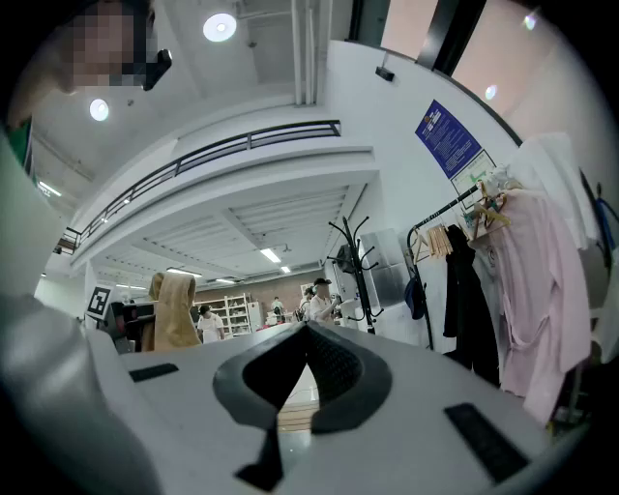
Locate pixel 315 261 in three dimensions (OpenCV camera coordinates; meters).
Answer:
(0.248, 0.520, 5.781)

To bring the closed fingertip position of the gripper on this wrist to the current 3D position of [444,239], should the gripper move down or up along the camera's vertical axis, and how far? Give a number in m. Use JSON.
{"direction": "up", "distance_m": 0.099}

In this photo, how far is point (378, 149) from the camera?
1298mm

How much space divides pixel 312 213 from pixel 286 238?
3.514 ft

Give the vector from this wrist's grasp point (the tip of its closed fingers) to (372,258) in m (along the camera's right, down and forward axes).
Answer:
(0.549, 0.034, 1.084)

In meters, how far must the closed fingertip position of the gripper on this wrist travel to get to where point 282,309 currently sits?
5.834

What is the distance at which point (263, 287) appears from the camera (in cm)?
561.6

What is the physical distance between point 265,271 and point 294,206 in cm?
428.4

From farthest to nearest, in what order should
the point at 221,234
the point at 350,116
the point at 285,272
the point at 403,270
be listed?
the point at 285,272
the point at 221,234
the point at 350,116
the point at 403,270

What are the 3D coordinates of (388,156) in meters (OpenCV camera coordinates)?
(0.771, -0.907, 1.190)

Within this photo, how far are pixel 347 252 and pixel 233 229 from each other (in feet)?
5.966

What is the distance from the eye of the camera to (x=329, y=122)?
191.1 cm

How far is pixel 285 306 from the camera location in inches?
214.36

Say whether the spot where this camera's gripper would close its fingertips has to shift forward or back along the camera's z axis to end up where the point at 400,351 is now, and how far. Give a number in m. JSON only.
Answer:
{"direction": "back", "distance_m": 0.046}

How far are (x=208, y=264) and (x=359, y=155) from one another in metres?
4.581

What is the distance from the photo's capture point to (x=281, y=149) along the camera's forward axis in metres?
1.340

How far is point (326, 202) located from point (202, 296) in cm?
642.2

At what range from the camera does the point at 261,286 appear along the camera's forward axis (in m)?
5.621

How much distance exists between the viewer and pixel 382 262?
1175 mm

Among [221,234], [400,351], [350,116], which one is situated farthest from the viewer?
[221,234]

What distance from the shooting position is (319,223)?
3.060 meters

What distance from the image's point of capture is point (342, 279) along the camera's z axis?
153.3 centimetres

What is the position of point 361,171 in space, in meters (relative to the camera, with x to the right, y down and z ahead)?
(0.552, -0.823, 1.408)

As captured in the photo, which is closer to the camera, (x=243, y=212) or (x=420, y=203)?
(x=420, y=203)

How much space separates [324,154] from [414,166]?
93.5 cm

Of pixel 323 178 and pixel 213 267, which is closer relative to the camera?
pixel 323 178

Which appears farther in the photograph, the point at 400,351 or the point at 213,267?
the point at 213,267
